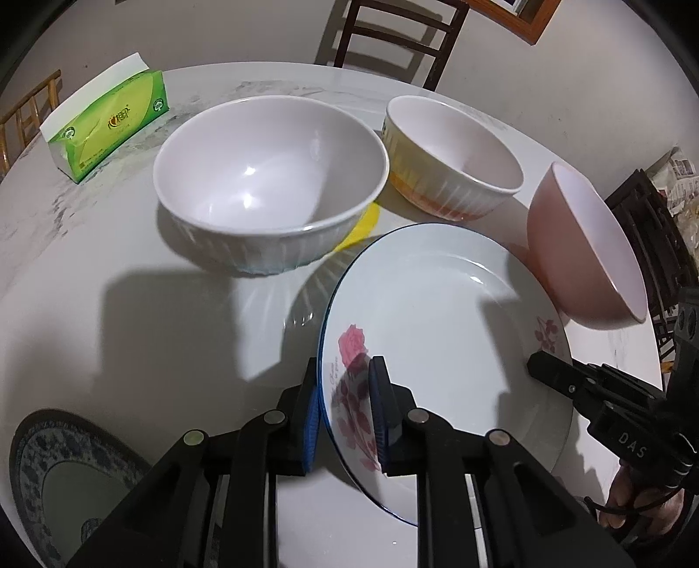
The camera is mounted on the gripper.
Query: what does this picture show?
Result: it shows a black gripper holding a flowery plate over a table with some bowls and a packet of tissues on it.
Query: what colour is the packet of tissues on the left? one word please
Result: green
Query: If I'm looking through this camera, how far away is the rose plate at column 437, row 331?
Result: approximately 15.0 centimetres
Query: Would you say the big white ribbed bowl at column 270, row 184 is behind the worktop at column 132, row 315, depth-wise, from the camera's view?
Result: yes
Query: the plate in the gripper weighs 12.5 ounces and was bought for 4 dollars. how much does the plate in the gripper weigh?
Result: it weighs 12.5 ounces.
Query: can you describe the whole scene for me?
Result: a black gripper is holding a white plate with pink flowers above a white marbled table. three bowls sit around it, with a packet of tissues off to the left and part of a dark patterned dish in the bottom left corner. there are chairs and a plain wall in the background.
